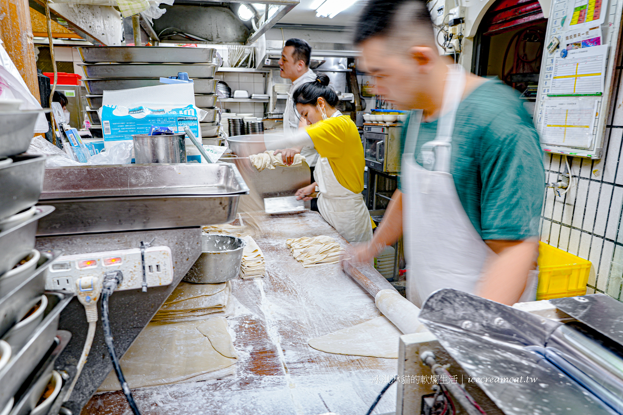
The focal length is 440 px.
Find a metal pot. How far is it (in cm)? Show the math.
Position in the image: (217, 259)
Opposite edges: (190, 282), (240, 238)
Span in the image = sqrt((240 - 190)**2 + (282 - 238)**2) = 67 px
True span ~ 21.2 cm
Distance from the camera = focal length * true span / span in the image = 440 * 21.2 / 67 = 139.2 cm
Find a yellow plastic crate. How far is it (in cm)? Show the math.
Position in the image: (560, 273)
Opposite edges: (539, 254), (584, 293)
Span in the image = sqrt((584 - 539)**2 + (293 - 254)**2) = 60 px
True span ~ 30.1 cm
Distance from the camera = focal length * true span / span in the image = 440 * 30.1 / 60 = 220.7 cm
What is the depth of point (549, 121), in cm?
232.3
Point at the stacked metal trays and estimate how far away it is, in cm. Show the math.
Position in the image: (139, 196)
Opposite edges: (44, 202), (248, 191)
Span in the image = sqrt((248 - 44)**2 + (202 - 191)**2) = 204 px
True span ~ 45.9 cm
Distance from the camera = focal length * true span / span in the image = 440 * 45.9 / 204 = 99.0 cm
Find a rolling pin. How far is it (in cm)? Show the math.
Position in the image: (389, 301)
Opposite edges: (344, 261), (422, 331)
Span in the image = sqrt((422 - 344)**2 + (331 - 261)**2) = 105 px
True span ~ 31.0 cm
Distance from the camera = focal length * true span / span in the image = 440 * 31.0 / 105 = 129.9 cm
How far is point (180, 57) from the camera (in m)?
2.033
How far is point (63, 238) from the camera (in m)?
0.944
